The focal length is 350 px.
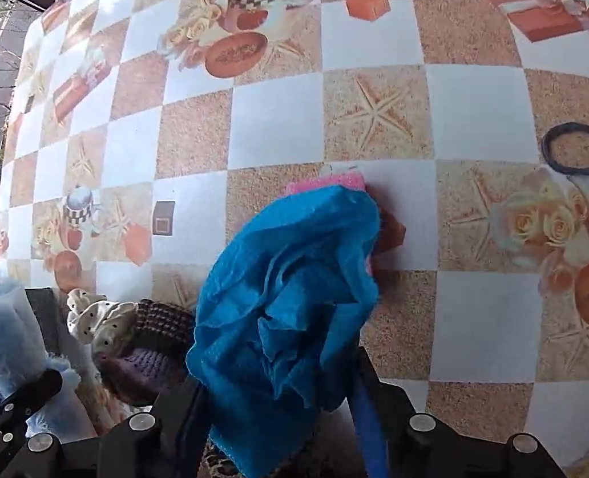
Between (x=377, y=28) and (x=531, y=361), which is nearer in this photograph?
(x=531, y=361)

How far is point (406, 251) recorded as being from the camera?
0.190 m

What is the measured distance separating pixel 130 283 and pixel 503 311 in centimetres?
26.0

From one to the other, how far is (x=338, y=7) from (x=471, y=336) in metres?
0.232

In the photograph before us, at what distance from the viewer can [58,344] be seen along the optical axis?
287mm

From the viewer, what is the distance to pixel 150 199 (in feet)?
0.828

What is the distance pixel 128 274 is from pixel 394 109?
227 mm

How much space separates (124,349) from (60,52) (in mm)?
385

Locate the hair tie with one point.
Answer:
[576, 149]

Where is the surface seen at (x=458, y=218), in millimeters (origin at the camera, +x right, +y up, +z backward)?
(91, 12, -182)

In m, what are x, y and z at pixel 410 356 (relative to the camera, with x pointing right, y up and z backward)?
(0.066, -0.066, -0.184)

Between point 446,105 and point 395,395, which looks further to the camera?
point 446,105

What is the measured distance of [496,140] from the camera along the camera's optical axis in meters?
0.175

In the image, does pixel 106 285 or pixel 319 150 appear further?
pixel 106 285

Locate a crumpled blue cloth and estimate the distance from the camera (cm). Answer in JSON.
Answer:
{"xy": [296, 298], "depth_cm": 9.2}

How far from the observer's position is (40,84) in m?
0.333

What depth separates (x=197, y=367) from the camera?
10.1 cm

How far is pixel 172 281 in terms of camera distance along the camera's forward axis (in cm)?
24.1

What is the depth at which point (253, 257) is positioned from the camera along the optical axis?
9.8cm
